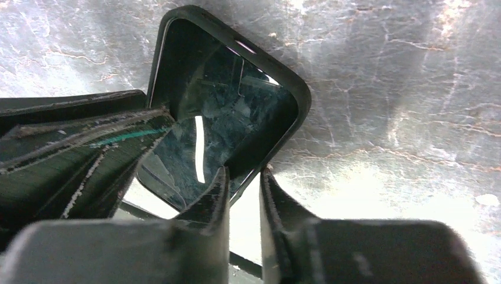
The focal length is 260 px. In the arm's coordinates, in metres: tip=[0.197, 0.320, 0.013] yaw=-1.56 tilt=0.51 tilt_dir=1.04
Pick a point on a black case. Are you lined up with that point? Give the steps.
Black case: pixel (192, 13)
Where the gripper would land: (245, 172)
Gap right in the image ~ -0.021 m
Gap up in the image ~ 0.084 m
Image right, in the arm's axes = (cos(yaw), sin(yaw)) = (cos(-1.56), sin(-1.56)) = (0.011, -1.000)
Image up, in the arm's axes = (-sin(yaw), cos(yaw)) = (1.000, 0.011)
Move = gap right * image right + gap up * image up = -0.021 * (0.011, -1.000) + 0.084 * (1.000, 0.011) = (0.084, 0.022) m
New position = tip + move = (0.197, 0.320) + (0.084, 0.022) = (0.281, 0.342) m
Distance to move = sqrt(0.084**2 + 0.022**2) = 0.087 m
Lined up (within 0.02 m)? 0.087 >= 0.02, so no
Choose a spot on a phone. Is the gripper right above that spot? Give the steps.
Phone: pixel (235, 97)
Where the gripper would land: (245, 172)
Gap right in the image ~ -0.001 m
Gap up in the image ~ 0.050 m
Image right, in the arm's axes = (cos(yaw), sin(yaw)) = (cos(-1.56), sin(-1.56)) = (0.011, -1.000)
Image up, in the arm's axes = (-sin(yaw), cos(yaw)) = (1.000, 0.011)
Move = gap right * image right + gap up * image up = -0.001 * (0.011, -1.000) + 0.050 * (1.000, 0.011) = (0.050, 0.002) m
New position = tip + move = (0.197, 0.320) + (0.050, 0.002) = (0.247, 0.322) m
Distance to move = sqrt(0.050**2 + 0.002**2) = 0.050 m
Lined up (within 0.02 m)? 0.050 >= 0.02, so no
